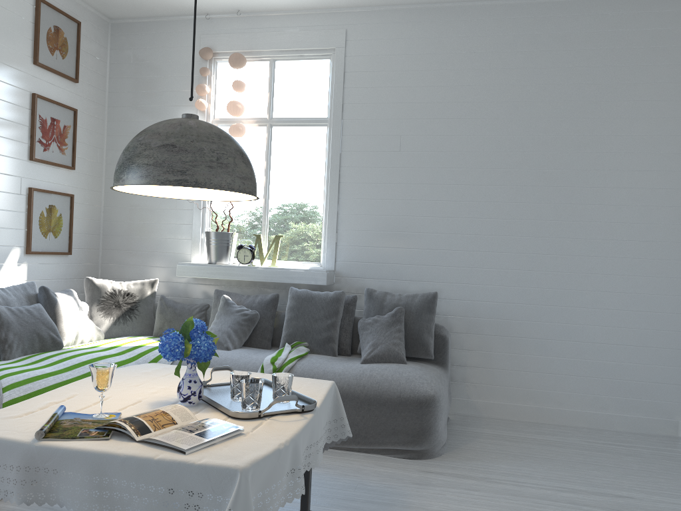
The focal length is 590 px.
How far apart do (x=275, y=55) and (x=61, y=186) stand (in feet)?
7.80

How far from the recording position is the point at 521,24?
5.18 meters

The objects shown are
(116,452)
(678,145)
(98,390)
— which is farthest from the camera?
(678,145)

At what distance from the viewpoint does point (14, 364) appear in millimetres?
3893

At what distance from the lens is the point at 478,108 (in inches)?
208

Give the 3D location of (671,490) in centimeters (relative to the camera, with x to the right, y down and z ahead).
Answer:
(206, 140, 368)

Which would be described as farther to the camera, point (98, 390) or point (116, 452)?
point (98, 390)

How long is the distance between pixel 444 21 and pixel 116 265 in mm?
4013

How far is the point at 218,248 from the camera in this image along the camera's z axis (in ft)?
18.3

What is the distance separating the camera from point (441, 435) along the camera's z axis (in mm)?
4171

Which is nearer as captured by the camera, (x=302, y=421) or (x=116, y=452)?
(x=116, y=452)

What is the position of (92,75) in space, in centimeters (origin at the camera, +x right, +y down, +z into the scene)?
(-247, -190, 587)

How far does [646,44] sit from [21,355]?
549 centimetres

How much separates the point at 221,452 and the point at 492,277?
382cm

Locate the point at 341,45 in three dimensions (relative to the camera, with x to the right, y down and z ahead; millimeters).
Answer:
(9, -2070, 5536)

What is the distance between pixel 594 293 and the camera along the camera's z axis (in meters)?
5.06

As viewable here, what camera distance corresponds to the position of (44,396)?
249 centimetres

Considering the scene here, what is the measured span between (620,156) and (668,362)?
1.77m

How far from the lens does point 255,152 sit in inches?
229

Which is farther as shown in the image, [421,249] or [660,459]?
[421,249]

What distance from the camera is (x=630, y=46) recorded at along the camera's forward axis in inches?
196

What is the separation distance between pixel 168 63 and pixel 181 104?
439 millimetres

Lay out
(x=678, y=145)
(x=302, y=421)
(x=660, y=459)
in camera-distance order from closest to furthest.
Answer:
1. (x=302, y=421)
2. (x=660, y=459)
3. (x=678, y=145)
